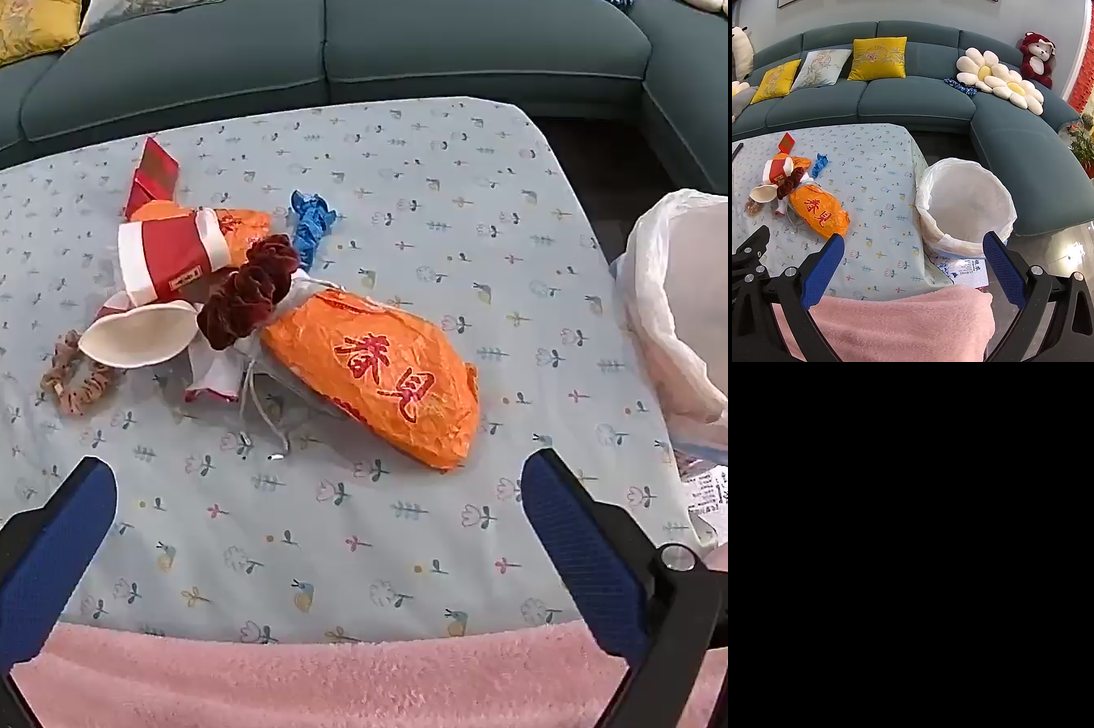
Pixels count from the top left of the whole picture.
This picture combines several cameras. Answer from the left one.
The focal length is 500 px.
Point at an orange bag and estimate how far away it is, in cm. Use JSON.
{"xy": [378, 380], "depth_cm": 31.1}
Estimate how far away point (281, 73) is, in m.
0.888
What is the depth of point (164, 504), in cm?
32.5
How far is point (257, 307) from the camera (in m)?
0.323
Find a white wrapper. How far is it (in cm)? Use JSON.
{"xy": [225, 372], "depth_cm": 34.5}
